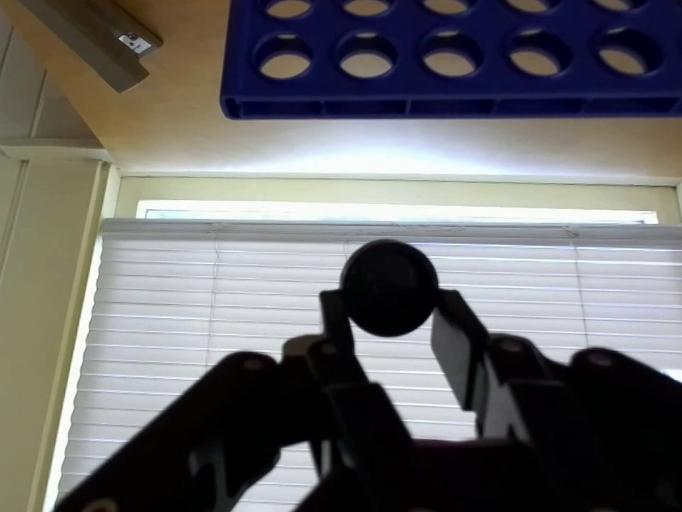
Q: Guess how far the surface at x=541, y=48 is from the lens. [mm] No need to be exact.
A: 228 millimetres
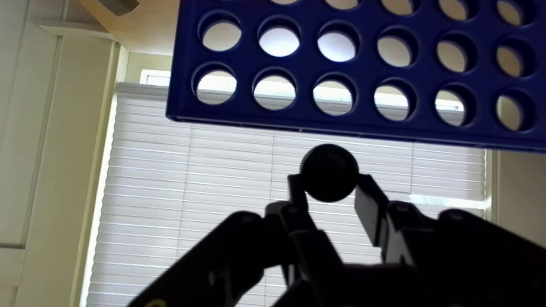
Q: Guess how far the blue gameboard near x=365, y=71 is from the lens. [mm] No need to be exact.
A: 179 millimetres
